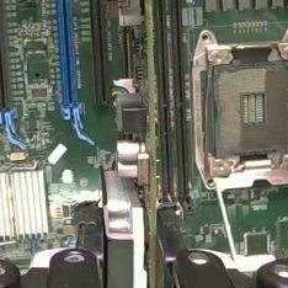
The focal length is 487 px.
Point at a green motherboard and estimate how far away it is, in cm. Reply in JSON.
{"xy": [26, 95], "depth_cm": 30.3}
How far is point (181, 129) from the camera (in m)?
0.31
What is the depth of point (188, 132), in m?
0.31
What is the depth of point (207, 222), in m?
0.31
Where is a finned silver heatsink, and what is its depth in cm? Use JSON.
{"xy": [10, 206], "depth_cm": 30.4}
